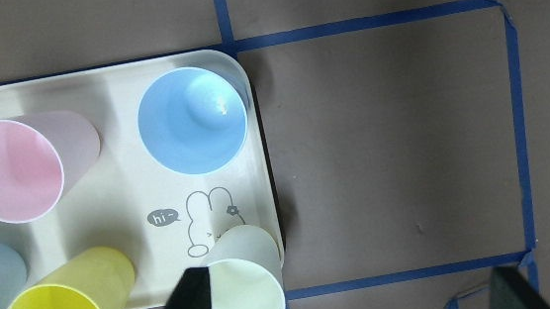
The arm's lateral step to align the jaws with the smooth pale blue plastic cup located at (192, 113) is 12.3 cm to the left.
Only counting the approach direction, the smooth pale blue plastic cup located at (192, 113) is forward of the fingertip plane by 23.6 cm.
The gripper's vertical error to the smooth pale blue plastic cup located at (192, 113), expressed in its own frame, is 2.9 cm up.
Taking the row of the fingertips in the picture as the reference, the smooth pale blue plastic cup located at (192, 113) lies above it.
